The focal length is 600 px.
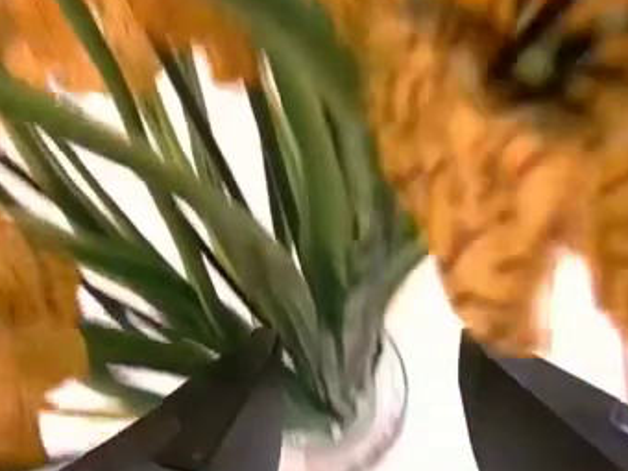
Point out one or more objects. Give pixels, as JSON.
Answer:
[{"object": "clear vase", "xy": [338, 433]}]

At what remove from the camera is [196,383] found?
8.1 cm

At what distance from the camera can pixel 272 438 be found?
9.0 centimetres

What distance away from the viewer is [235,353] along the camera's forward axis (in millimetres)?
93

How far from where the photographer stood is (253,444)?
79 mm

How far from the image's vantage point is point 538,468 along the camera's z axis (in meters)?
0.074

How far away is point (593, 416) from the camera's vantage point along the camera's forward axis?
0.070 meters

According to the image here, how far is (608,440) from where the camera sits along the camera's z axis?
0.064 m
